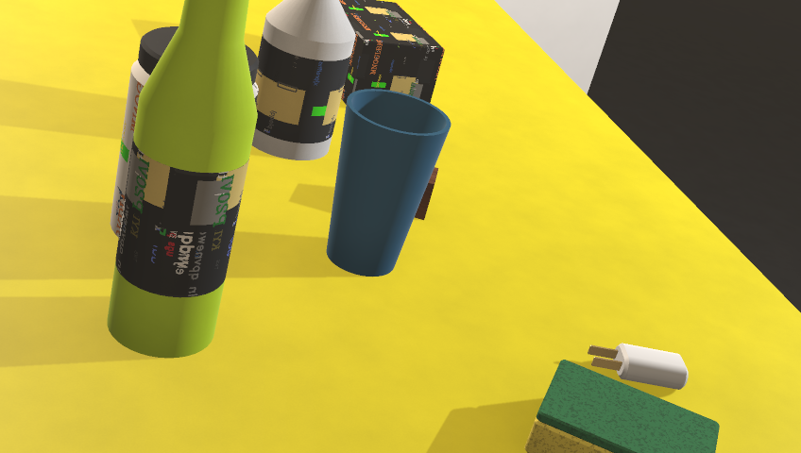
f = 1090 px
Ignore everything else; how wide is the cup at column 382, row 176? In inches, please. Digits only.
2.2
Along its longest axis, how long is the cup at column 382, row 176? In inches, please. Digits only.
4.8
